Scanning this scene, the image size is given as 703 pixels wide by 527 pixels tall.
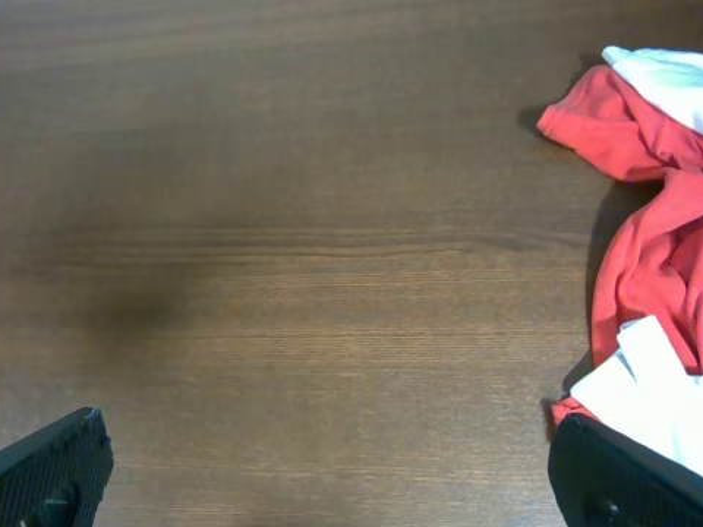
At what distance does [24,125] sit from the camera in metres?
0.521

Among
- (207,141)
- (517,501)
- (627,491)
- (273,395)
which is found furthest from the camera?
(207,141)

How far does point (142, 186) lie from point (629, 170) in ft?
1.517

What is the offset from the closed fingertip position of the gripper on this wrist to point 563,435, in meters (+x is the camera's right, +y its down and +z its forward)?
(0.046, -0.001, -0.001)

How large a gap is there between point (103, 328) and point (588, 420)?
420 mm

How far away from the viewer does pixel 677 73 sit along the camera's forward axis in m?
0.428

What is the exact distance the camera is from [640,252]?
15.39 inches

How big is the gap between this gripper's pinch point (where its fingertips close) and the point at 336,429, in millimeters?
287

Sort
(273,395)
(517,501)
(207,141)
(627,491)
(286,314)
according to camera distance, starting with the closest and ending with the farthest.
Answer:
1. (627,491)
2. (517,501)
3. (273,395)
4. (286,314)
5. (207,141)

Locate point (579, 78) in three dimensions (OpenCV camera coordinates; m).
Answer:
(0.231, -0.188, 0.489)

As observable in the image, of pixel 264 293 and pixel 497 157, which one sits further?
pixel 497 157

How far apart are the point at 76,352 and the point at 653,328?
0.466 metres

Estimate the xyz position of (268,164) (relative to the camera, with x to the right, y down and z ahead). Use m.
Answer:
(-0.083, -0.099, 0.473)

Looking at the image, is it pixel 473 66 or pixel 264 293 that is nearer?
pixel 264 293

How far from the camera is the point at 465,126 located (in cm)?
47.4

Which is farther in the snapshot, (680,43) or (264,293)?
(680,43)

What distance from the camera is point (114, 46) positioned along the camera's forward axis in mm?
562

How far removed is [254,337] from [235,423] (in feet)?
0.232

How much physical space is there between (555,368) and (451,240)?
0.132 m

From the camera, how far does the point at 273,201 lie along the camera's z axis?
0.454 m

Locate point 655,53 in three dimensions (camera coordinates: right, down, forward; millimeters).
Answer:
(288, -200, 460)

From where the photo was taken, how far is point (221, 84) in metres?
0.522

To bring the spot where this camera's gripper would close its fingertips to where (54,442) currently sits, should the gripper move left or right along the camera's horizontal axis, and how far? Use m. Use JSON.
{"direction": "left", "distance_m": 0.044}

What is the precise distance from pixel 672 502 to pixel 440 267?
1.156 ft

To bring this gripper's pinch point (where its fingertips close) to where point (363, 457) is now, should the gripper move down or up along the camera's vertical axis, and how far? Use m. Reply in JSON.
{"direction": "down", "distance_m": 0.111}

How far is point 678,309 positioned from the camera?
0.373 metres

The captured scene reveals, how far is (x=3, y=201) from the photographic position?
479 millimetres
